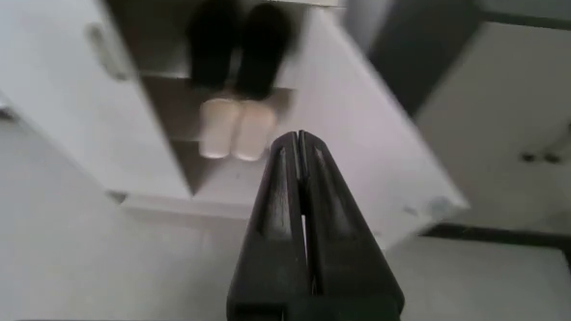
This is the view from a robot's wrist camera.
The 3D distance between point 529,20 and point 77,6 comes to 634mm.
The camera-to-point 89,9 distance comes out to 402mm.
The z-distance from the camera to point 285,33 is 603mm.
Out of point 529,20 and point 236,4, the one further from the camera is point 236,4.
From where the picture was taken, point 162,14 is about 622mm away.
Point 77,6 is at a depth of 403mm.
